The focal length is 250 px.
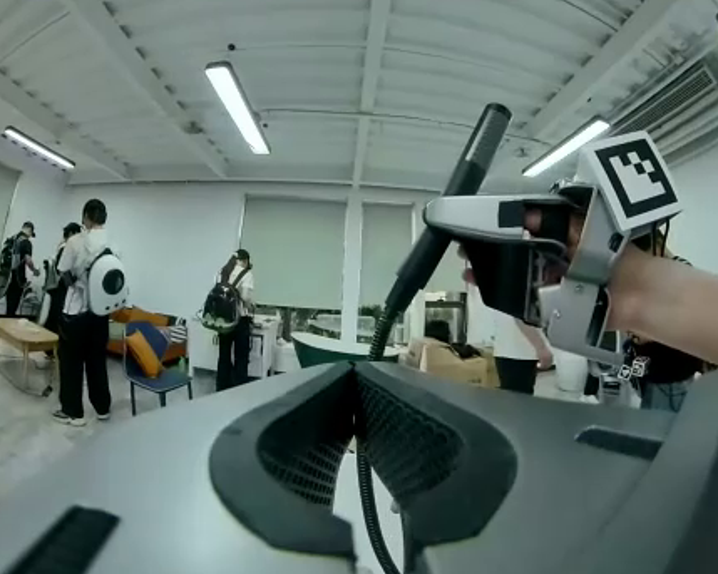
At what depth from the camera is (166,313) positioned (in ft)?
10.395

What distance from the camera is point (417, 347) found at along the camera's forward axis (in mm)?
2872

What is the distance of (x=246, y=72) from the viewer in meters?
1.461

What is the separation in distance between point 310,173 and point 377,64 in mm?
2016

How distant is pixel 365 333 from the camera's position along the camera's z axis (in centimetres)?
352.1

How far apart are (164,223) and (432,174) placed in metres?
4.074

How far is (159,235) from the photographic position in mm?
3144

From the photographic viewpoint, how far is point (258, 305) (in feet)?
11.163

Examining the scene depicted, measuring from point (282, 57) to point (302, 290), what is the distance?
2754 mm

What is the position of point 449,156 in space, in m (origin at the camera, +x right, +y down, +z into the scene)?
(1.138, -1.578, 2.751)

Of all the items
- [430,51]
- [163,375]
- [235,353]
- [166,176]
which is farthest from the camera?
[166,176]

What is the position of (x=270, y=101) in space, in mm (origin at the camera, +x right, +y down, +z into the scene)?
(-818, -1680, 1839)

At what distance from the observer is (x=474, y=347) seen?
3.015 m

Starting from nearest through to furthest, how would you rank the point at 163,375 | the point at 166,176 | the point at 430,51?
the point at 430,51 < the point at 163,375 < the point at 166,176

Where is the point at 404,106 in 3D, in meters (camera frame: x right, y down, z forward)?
(0.432, -1.631, 1.919)

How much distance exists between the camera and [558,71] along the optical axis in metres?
1.225

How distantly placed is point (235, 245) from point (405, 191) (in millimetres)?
2614

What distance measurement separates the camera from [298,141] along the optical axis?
8.353 ft

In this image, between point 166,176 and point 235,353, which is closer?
point 235,353

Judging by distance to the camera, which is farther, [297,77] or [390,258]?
[390,258]

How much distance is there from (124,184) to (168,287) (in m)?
2.005

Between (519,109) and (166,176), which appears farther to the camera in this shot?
(166,176)

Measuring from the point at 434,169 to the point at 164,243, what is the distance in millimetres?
4085
